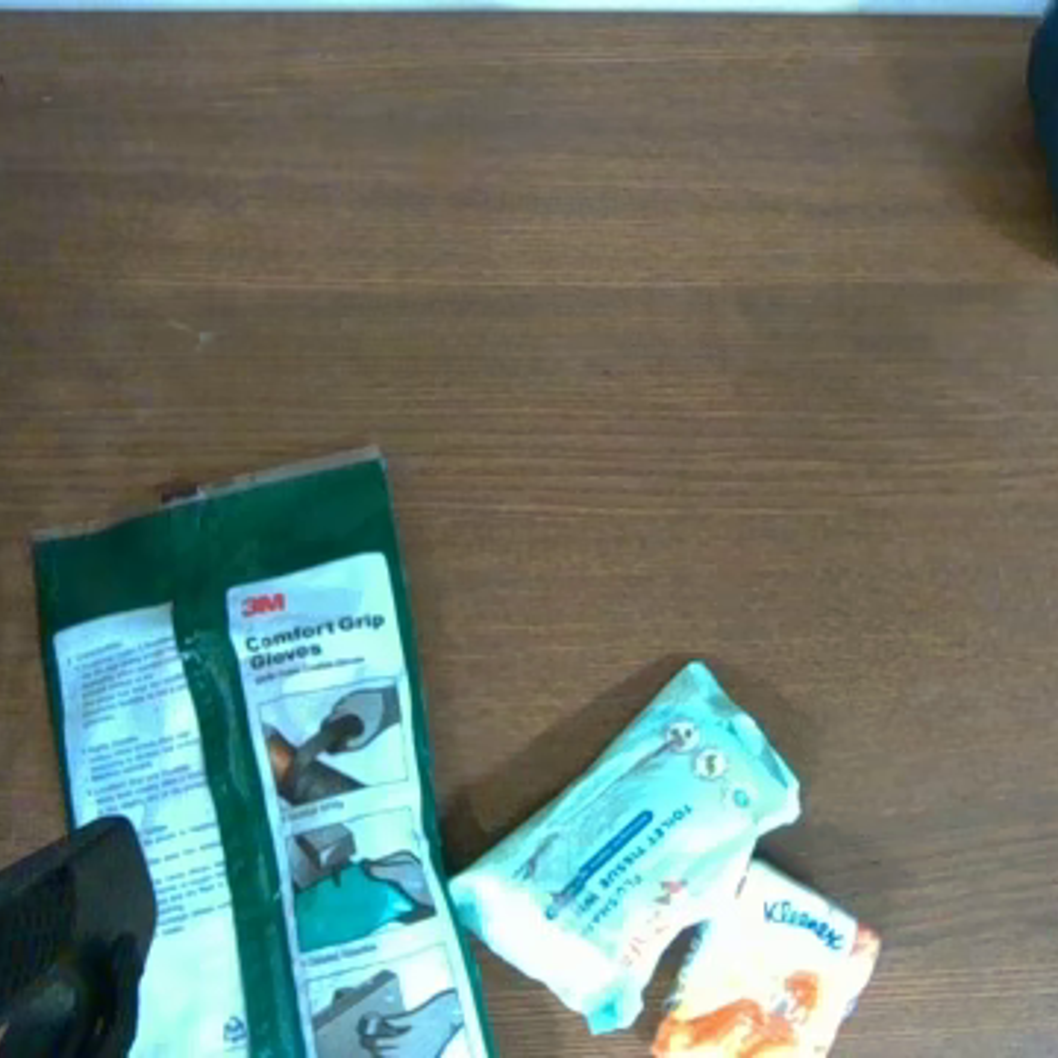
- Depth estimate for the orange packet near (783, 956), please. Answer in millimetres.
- roughly 326 millimetres
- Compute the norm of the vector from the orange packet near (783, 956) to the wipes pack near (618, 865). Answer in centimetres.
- roughly 6.6 centimetres
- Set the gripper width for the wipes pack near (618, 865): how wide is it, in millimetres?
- roughly 62 millimetres
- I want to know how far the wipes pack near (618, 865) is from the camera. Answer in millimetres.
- roughly 319 millimetres
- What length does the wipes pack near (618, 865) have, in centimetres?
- roughly 11.4 centimetres
